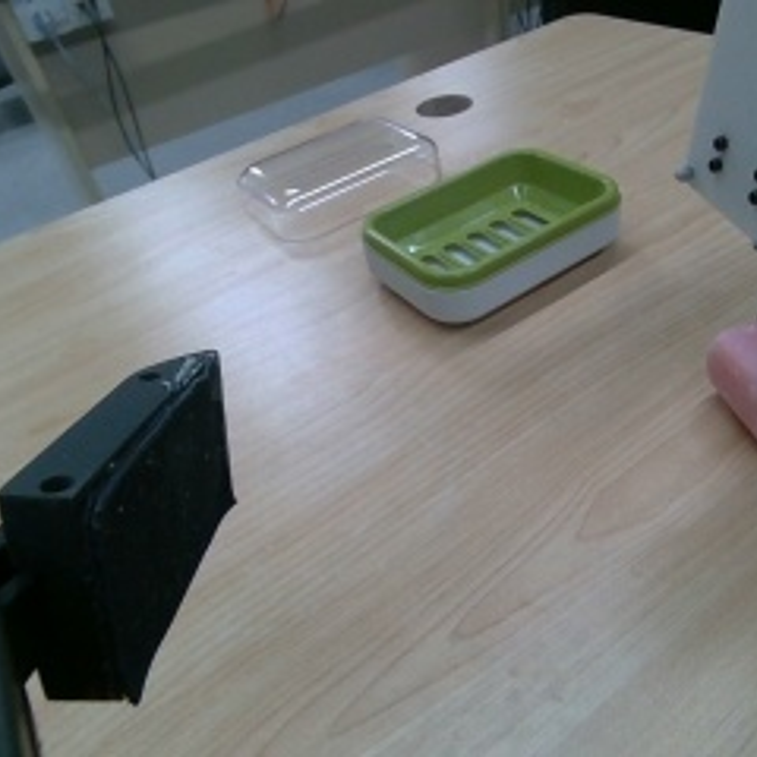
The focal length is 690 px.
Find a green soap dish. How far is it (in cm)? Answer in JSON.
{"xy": [468, 244], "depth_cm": 39.5}
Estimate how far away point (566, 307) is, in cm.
35.9
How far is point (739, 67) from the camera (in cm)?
19.9
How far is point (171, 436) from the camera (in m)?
0.081
